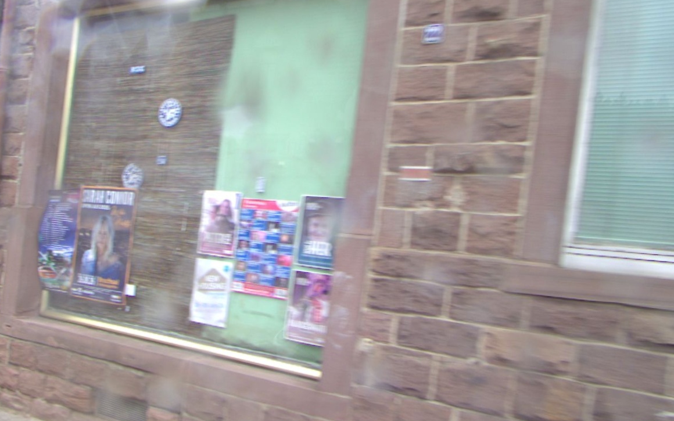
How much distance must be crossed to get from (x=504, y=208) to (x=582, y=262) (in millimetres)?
453

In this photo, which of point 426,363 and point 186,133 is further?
point 186,133

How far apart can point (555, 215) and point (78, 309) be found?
11.5ft

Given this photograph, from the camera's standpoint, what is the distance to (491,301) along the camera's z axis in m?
2.83

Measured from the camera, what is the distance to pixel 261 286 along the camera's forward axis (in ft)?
11.8

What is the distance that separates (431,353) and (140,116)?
8.90 ft

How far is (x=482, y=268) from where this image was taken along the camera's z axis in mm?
2858

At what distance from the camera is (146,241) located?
4.06 m

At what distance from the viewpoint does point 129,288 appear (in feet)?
13.2

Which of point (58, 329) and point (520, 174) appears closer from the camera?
point (520, 174)

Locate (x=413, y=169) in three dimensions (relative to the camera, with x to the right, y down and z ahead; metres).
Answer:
(0.39, -0.20, 3.12)

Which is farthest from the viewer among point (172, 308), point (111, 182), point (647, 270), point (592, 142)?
point (111, 182)

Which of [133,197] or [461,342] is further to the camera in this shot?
[133,197]

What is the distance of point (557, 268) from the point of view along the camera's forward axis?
2771mm

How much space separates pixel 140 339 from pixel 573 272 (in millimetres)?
2783

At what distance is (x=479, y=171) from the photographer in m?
2.96

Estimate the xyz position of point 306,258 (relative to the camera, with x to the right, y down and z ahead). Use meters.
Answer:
(-0.19, 0.28, 3.49)

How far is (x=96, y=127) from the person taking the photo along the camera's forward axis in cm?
439

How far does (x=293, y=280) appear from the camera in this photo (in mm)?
3510

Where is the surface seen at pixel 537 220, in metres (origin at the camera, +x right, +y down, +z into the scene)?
(0.93, 0.05, 2.85)

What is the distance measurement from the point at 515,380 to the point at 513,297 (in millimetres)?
377

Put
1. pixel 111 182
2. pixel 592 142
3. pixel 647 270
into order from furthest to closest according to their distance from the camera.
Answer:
pixel 111 182 > pixel 592 142 > pixel 647 270

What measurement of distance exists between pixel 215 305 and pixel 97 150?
1.62 m
